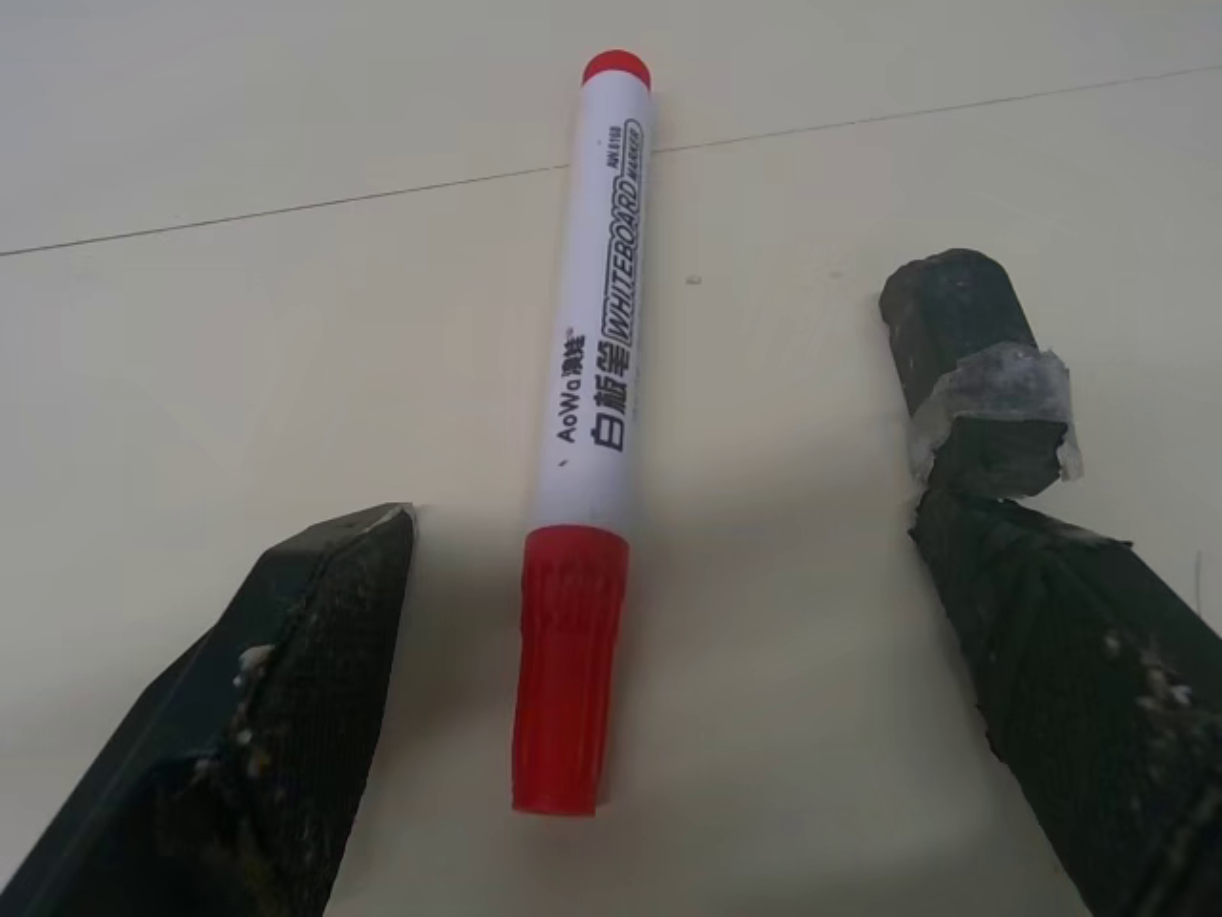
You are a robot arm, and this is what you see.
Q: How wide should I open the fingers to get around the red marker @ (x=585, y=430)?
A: 0.5 in
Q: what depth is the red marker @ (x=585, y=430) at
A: 3.9 in
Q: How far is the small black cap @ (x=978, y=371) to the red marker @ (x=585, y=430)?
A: 2.0 in
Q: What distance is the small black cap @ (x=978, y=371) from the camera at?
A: 3.8 in
